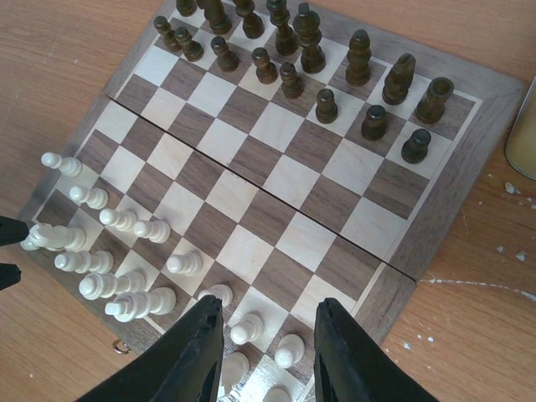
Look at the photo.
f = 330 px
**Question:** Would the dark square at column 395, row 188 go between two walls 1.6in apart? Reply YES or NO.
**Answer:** YES

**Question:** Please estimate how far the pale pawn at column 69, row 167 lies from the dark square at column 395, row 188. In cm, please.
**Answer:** approx 24.6cm

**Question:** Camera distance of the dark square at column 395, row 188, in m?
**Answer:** About 0.207m from the camera.

